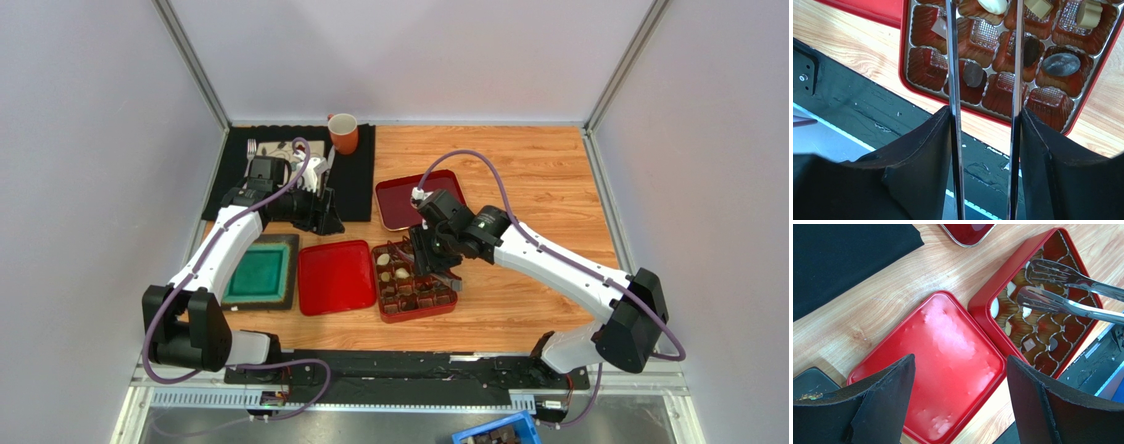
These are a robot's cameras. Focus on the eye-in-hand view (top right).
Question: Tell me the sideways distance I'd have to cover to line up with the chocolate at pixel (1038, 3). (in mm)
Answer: My estimate is 49 mm to the right.

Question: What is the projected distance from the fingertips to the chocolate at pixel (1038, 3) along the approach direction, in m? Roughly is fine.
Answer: I'd say 0.11 m.

